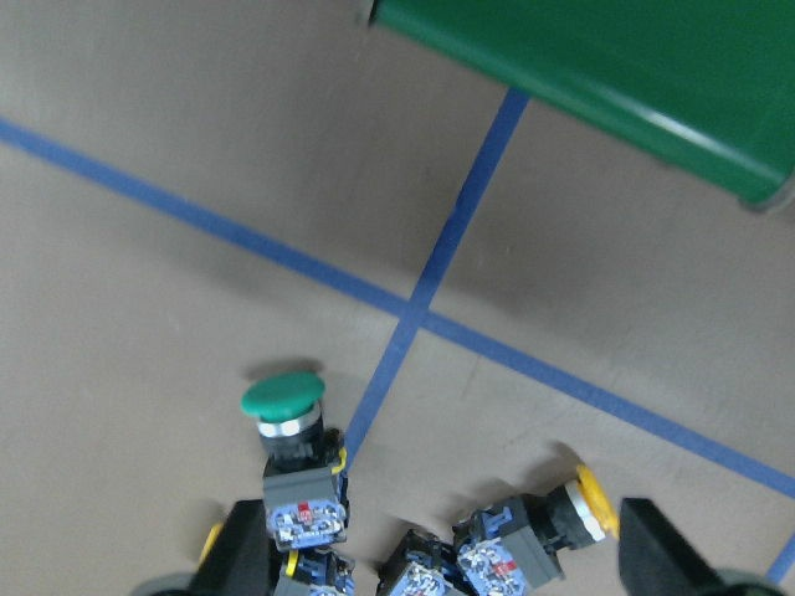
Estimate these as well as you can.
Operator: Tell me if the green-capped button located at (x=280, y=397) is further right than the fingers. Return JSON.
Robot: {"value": false}
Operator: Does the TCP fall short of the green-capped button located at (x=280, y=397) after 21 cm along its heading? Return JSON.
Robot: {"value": false}
